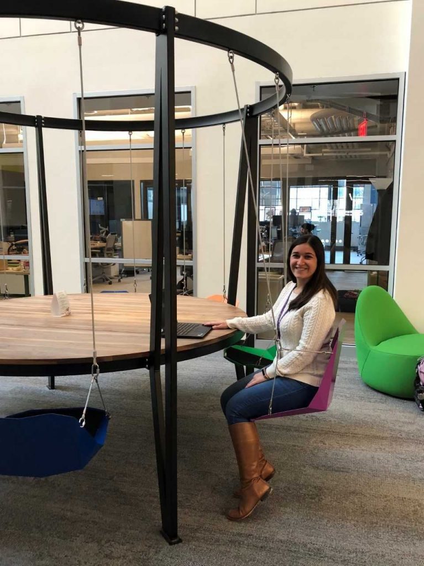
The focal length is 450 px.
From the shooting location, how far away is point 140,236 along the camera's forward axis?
521 centimetres

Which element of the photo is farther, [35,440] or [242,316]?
[242,316]

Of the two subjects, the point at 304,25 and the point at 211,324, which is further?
the point at 304,25

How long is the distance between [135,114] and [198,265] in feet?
6.02

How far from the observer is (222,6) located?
450 centimetres

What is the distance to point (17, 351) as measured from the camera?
201 cm

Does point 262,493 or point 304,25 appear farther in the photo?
point 304,25

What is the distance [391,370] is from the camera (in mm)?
3525

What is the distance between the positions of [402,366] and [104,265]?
11.2ft

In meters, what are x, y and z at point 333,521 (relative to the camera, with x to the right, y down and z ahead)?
(0.56, 1.09, 2.06)

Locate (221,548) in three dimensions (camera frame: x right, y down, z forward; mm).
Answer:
(42, 1110, 1886)

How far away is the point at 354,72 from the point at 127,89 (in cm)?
232

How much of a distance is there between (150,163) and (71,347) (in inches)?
136

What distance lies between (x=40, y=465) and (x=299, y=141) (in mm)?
3911

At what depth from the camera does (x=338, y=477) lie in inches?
96.0

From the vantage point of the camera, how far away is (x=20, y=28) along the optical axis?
4.95 m

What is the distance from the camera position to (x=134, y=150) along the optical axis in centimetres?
511

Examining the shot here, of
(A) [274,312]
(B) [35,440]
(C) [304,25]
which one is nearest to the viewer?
(B) [35,440]

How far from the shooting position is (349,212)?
4645 millimetres

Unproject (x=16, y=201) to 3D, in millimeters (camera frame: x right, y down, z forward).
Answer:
(-2341, -978, 5402)

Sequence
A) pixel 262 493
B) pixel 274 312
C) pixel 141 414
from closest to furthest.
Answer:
pixel 262 493
pixel 274 312
pixel 141 414

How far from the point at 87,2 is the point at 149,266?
377cm

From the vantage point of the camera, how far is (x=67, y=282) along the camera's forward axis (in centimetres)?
530
